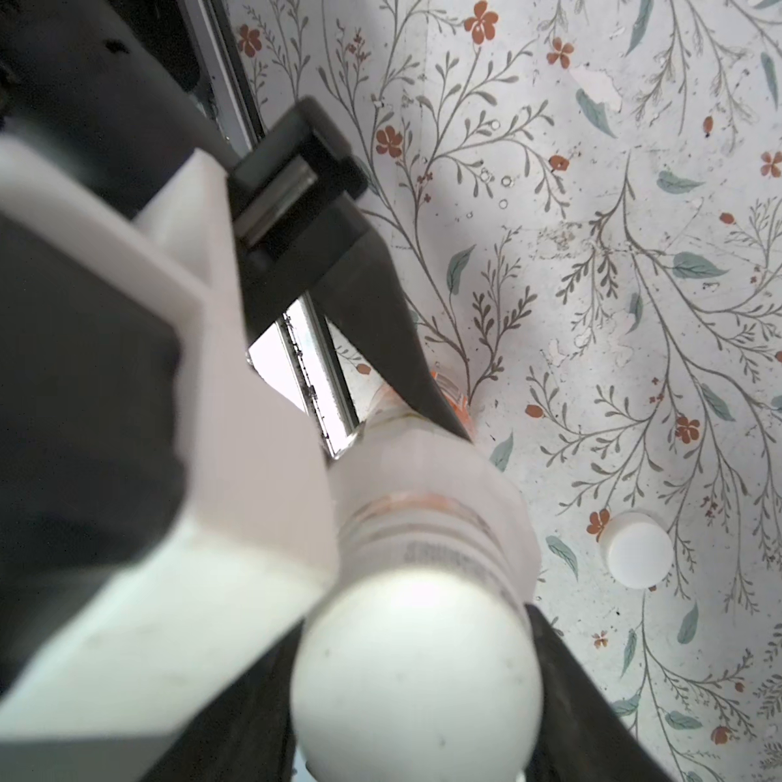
Prompt: Can the hand, opened 10 centimeters, get around the white cap at 635,541? Write 1 for yes and 0 for no.
Response: 1

Prompt: What's the camera depth reading for the white cap at 635,541? A rough figure will do.
Response: Close to 26 centimeters.

